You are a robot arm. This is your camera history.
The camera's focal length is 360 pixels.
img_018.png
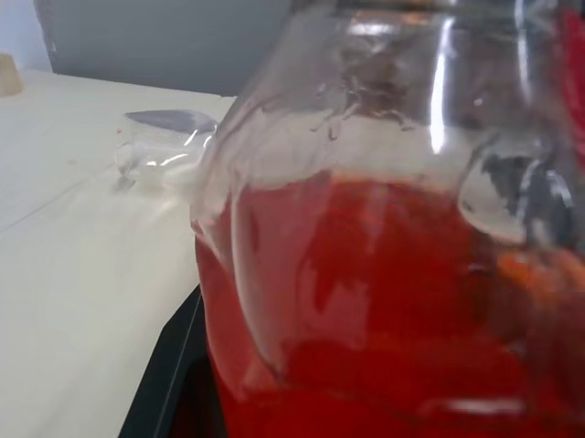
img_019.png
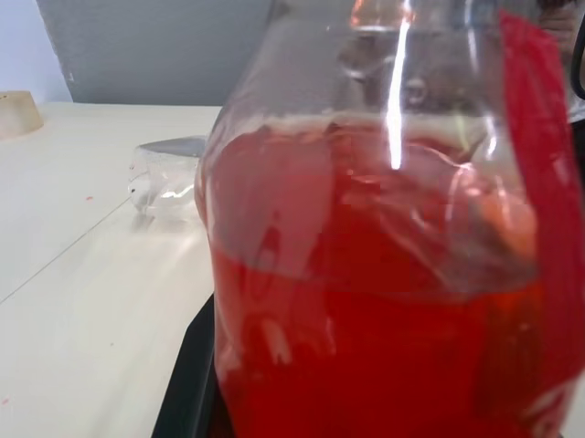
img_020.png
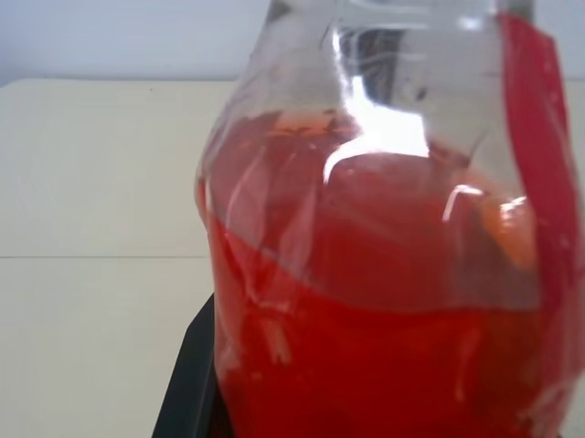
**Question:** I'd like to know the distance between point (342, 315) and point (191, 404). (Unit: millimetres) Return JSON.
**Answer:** {"estimate_mm": 29}

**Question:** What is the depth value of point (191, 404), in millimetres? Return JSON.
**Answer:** {"estimate_mm": 59}

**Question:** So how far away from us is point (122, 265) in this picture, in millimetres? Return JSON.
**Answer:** {"estimate_mm": 223}

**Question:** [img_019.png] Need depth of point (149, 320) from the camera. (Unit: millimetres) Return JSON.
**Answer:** {"estimate_mm": 213}

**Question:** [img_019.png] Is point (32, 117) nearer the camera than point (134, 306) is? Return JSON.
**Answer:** {"estimate": false}

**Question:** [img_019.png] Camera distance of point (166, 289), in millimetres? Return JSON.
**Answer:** {"estimate_mm": 234}

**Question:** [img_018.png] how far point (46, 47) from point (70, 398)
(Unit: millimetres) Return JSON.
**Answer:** {"estimate_mm": 787}

